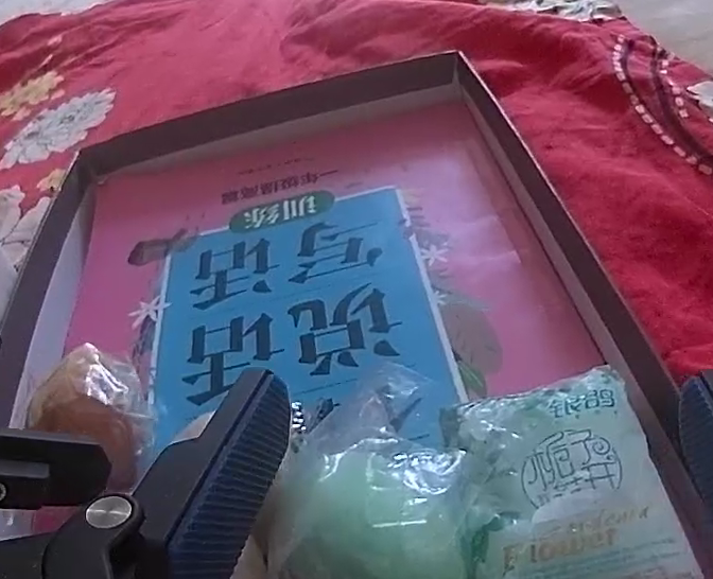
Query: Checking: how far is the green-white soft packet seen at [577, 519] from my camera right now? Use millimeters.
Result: 139 mm.
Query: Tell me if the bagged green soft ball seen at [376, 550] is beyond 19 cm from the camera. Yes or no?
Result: No.
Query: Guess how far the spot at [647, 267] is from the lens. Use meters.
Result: 0.230 m.
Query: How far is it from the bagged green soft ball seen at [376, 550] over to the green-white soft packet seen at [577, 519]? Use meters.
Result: 0.046 m.
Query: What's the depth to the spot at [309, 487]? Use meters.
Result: 0.154 m.
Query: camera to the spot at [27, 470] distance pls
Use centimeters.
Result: 13.5 cm.
